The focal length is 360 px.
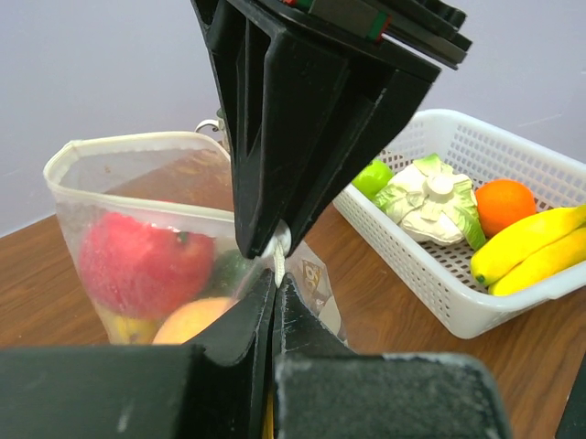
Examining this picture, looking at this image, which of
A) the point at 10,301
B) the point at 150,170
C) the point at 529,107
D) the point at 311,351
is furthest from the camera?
the point at 529,107

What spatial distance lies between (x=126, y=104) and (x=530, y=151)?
63.0 centimetres

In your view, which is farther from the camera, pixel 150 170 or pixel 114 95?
pixel 114 95

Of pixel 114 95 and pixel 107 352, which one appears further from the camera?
pixel 114 95

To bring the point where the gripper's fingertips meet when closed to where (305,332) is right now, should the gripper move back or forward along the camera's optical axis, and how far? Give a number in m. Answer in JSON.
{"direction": "back", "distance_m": 0.062}

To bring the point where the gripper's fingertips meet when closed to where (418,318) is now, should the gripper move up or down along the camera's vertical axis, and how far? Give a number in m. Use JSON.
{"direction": "down", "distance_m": 0.080}

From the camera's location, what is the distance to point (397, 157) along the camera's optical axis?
0.57 m

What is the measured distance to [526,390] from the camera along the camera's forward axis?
0.32m

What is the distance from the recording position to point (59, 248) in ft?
1.71

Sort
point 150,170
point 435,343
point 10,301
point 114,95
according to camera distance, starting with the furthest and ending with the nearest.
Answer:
point 114,95 > point 10,301 > point 435,343 > point 150,170

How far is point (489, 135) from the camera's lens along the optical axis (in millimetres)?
506

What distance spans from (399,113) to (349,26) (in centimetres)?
3.5

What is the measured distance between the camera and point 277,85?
3.68 inches

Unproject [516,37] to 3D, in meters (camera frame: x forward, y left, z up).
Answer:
(0.506, -0.312, 0.265)

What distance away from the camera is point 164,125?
68.1 cm

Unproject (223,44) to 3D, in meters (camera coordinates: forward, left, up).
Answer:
(0.134, 0.028, 0.067)

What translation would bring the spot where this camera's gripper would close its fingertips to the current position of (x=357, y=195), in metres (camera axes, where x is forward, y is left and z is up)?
(0.246, -0.073, 0.054)

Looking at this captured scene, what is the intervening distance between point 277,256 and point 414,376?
10.5cm

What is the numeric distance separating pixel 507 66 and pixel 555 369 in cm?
43.0

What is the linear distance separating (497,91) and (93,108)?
651 mm

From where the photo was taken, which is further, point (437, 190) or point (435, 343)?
point (437, 190)

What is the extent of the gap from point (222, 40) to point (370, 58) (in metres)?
0.06

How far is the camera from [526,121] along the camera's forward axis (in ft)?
1.80

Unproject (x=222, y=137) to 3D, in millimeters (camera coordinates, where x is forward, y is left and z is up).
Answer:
(631, 135, 150)

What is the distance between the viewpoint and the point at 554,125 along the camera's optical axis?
523mm

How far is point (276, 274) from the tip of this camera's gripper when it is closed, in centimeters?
1.6

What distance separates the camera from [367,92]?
11.2 cm
